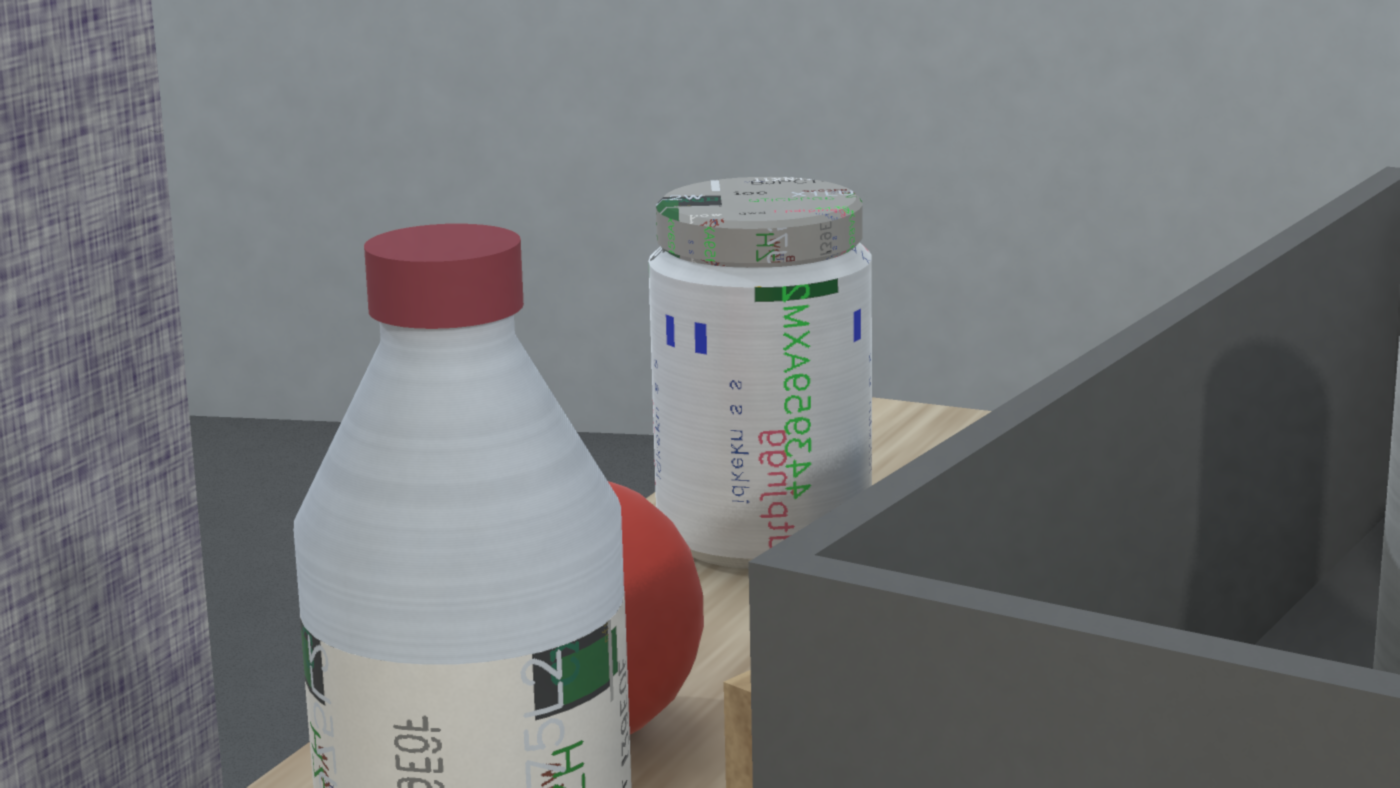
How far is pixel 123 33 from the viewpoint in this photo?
1065 mm

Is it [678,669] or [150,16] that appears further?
[150,16]

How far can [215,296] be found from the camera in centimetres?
317.4

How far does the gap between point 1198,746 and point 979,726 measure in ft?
0.143

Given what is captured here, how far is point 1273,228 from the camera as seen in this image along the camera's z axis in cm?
287.7

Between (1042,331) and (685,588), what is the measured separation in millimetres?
2353

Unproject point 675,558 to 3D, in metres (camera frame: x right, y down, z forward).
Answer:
(-0.007, 0.044, 0.658)

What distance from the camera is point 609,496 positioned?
1.590ft

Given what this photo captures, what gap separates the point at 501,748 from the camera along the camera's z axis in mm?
469

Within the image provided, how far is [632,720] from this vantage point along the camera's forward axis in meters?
0.655

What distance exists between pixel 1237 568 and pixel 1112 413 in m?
0.119

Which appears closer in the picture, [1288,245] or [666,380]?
[1288,245]

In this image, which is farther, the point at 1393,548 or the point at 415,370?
the point at 1393,548

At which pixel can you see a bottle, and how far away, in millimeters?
(460, 548), 458 millimeters

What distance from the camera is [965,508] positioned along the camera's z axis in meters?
0.539

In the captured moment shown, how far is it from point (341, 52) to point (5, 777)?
6.832ft

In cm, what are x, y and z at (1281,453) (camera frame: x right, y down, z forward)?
(17.1, 1.7, 72.0)

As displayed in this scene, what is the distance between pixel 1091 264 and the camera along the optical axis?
9.622 feet
